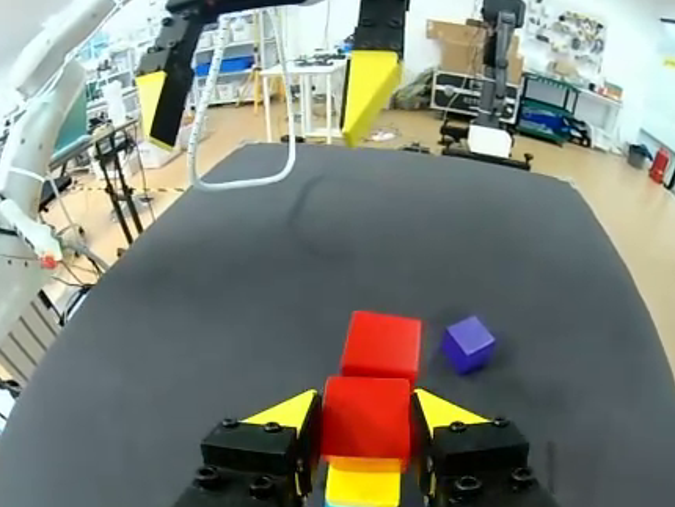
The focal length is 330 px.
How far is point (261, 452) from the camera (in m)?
0.061
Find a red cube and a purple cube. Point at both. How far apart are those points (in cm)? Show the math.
Red cube: pixel (383, 341), depth ≈ 13.8 cm
Purple cube: pixel (467, 344), depth ≈ 24.7 cm
Gap across the image ≈ 7.1 cm
Depth gap = 24.7 - 13.8 = 10.9 cm
Straight-line distance = √(gap across the image² + depth gap²) = √(7.1² + 10.9²) = 13.0 cm
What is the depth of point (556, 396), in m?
0.239
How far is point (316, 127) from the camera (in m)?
2.805
